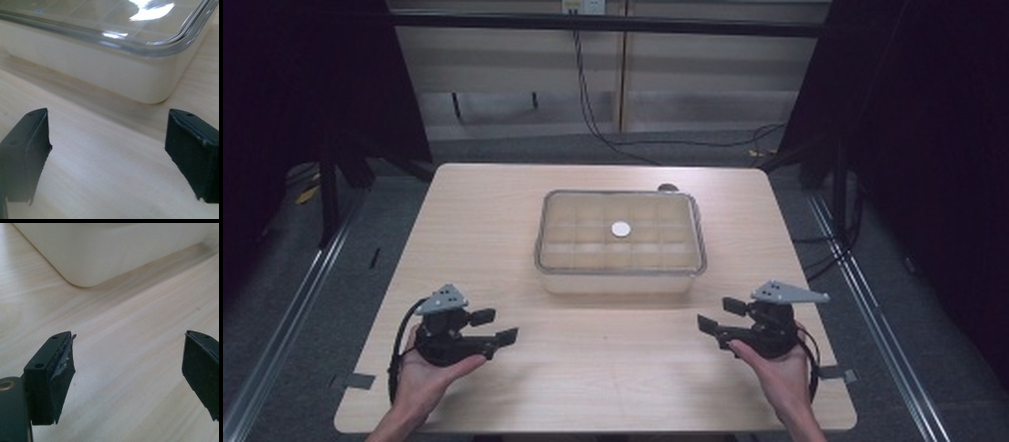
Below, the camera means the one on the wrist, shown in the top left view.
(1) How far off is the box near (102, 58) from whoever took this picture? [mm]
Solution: 194
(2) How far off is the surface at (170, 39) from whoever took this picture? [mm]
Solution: 157
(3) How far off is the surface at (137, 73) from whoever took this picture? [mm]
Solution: 185
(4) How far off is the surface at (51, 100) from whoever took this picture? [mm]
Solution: 244
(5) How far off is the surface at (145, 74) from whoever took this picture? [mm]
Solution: 182
